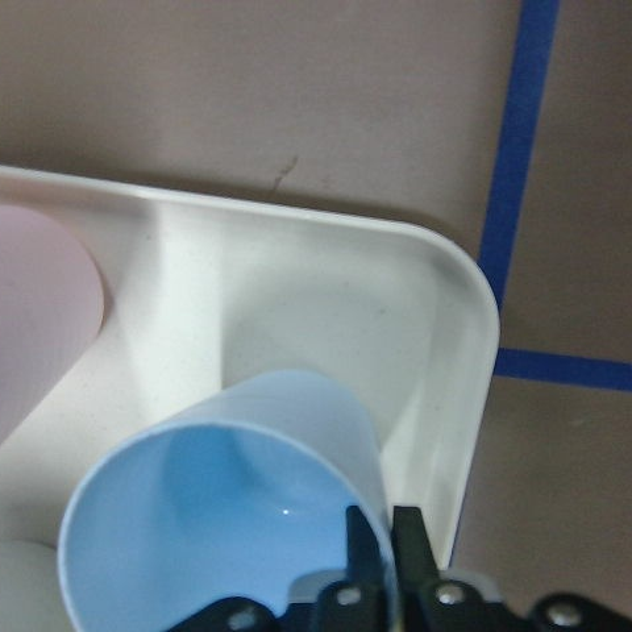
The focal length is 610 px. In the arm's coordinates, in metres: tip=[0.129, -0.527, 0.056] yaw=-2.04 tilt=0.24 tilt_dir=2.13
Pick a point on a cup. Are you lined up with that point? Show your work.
Cup: at (225, 499)
Where the gripper would land: (396, 439)
Offset right in the picture ~ -0.055 m
Offset up in the picture ~ -0.015 m
Picture right, in the arm's axes = (cos(yaw), sin(yaw)) = (cos(-2.04), sin(-2.04)) = (-0.452, -0.892)
Picture up, in the arm's axes = (-sin(yaw), cos(yaw)) = (0.892, -0.452)
Move = offset right * picture right + offset up * picture up = -0.055 * (-0.452, -0.892) + (-0.015) * (0.892, -0.452) = (0.011, 0.056) m
New position = tip + move = (0.129, -0.527) + (0.011, 0.056) = (0.140, -0.471) m
Distance to move = sqrt(0.011**2 + 0.056**2) = 0.057 m
Lined up (within 0.02 m)? 0.057 >= 0.02, so no
